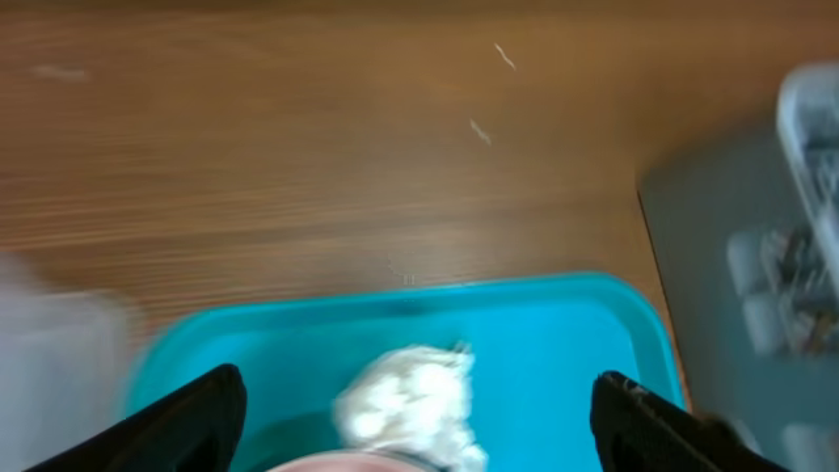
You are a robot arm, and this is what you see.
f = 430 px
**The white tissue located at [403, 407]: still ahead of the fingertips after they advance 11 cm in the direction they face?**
no

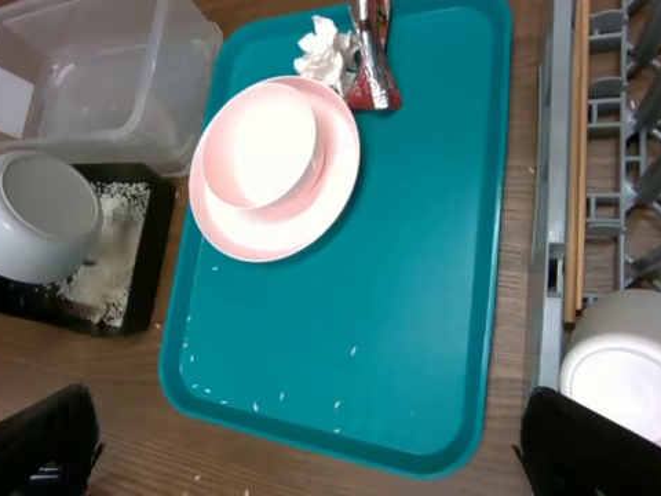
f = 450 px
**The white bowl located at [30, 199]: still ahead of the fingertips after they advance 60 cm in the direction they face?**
no

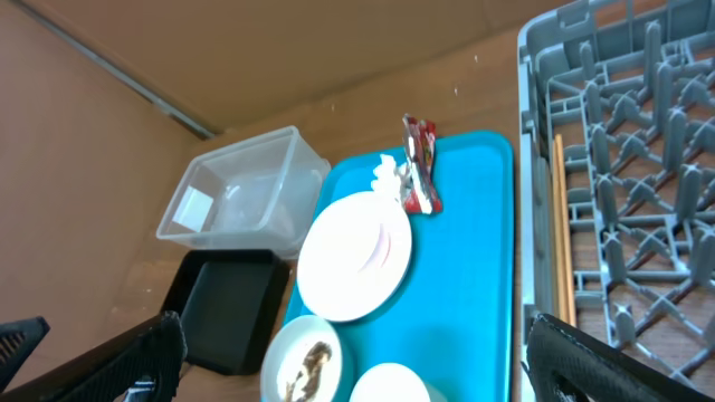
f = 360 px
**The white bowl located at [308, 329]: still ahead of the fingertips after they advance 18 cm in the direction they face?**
yes

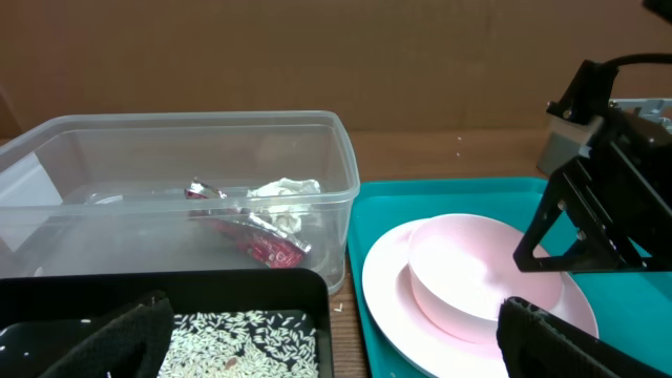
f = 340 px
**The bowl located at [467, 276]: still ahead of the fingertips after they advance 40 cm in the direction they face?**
no

